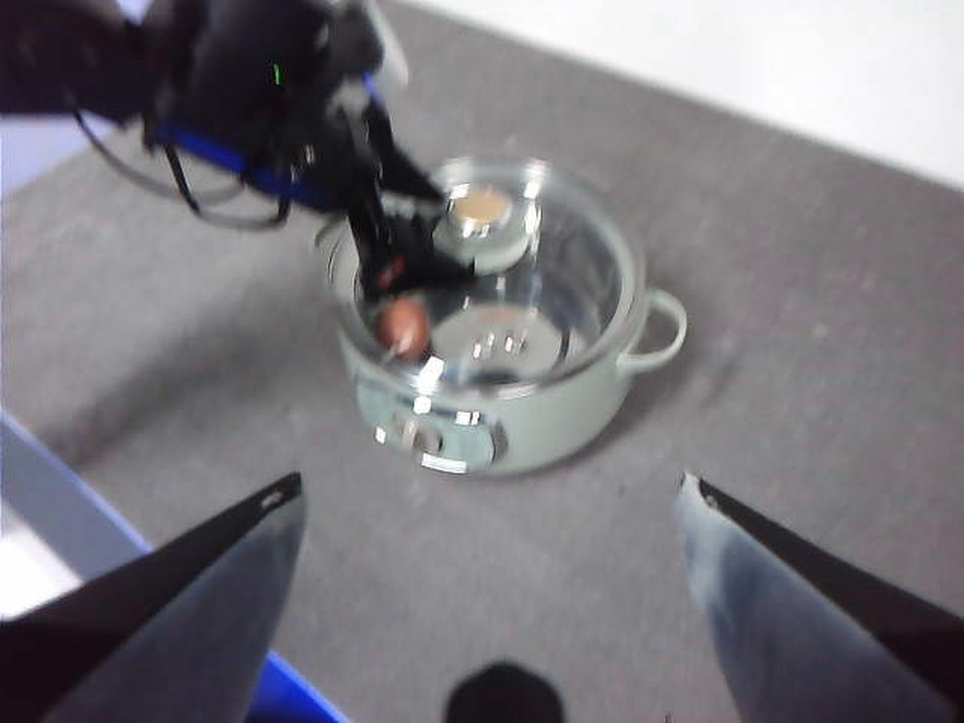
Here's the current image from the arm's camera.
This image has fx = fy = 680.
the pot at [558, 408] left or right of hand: Right
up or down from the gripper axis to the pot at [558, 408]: Down
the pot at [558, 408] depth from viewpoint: 47 centimeters
